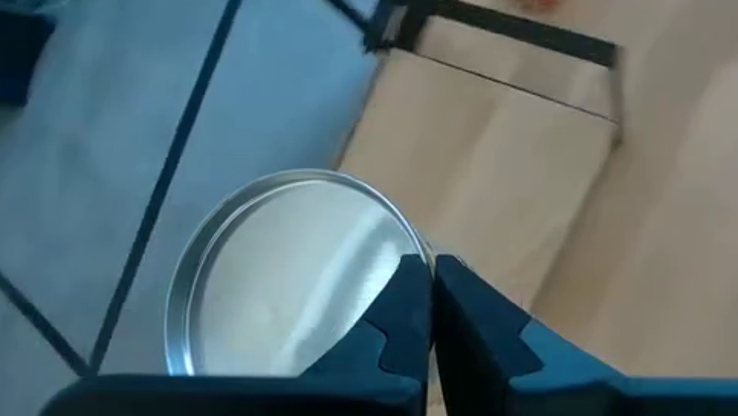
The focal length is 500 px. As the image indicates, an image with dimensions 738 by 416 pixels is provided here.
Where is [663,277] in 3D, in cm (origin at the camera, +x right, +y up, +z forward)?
(21.5, -5.1, 35.5)

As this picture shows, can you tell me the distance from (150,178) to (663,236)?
6.257 feet

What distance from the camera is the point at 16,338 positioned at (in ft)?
7.395

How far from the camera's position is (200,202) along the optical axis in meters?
1.786

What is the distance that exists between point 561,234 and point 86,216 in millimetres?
2198

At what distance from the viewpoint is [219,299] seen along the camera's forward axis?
136 mm

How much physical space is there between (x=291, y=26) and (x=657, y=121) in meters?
1.497

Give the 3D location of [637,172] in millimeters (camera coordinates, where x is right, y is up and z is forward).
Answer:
(205, 27, 369)

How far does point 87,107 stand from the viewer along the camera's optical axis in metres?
2.181

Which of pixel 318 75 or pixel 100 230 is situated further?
pixel 100 230

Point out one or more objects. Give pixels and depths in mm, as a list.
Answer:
- round lid (288, 286): 131 mm
- plank (482, 187): 381 mm

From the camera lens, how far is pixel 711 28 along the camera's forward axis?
354 millimetres

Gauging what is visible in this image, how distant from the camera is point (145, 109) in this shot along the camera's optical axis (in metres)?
1.994

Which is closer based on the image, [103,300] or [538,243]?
[538,243]

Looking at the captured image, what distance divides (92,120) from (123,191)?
16.30 inches

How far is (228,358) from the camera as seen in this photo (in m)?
0.133

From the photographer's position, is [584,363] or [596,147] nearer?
[584,363]

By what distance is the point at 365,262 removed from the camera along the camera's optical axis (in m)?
0.127
